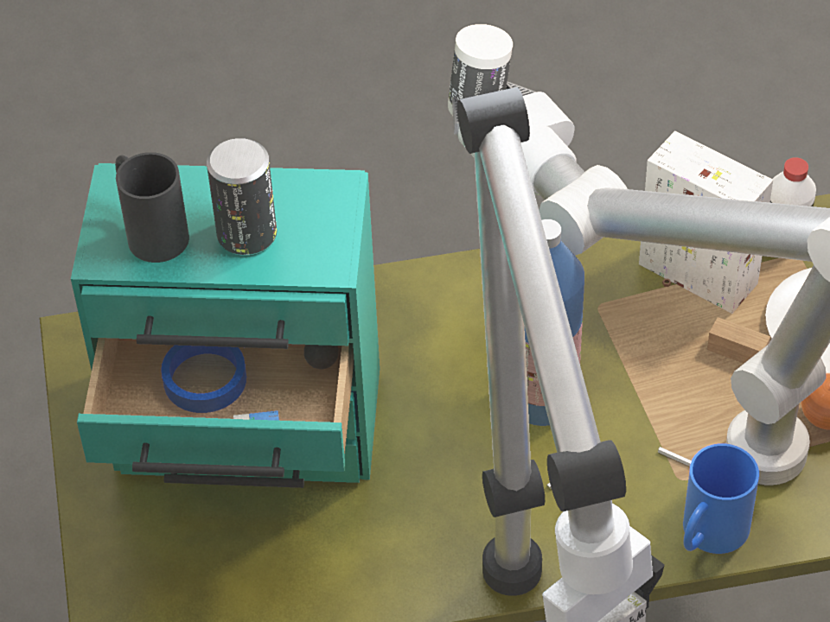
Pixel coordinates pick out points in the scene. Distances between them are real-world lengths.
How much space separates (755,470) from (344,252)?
53.6cm

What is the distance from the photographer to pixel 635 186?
12.280ft

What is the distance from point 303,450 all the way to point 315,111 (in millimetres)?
1587

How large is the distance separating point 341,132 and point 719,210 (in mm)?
1571

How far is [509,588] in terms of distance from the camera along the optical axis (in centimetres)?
249.2

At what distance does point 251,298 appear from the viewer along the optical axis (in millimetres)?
2348

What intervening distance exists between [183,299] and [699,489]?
61.8 centimetres

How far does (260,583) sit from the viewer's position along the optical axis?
2.53 meters

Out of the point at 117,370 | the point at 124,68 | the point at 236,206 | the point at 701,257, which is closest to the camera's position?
the point at 236,206

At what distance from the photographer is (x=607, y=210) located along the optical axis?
8.105 feet

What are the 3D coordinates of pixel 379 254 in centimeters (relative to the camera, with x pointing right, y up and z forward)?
(-6.0, 9.5, 365.9)

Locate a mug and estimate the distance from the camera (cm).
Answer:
(717, 514), 247.6 cm

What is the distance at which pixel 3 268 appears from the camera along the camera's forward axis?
3.66 meters

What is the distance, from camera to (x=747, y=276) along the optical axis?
2741mm

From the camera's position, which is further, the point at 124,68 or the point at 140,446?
the point at 124,68

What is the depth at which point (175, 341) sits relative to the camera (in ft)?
7.73

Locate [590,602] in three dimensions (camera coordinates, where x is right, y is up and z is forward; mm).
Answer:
(161, -269, 2011)

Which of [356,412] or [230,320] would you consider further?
[356,412]
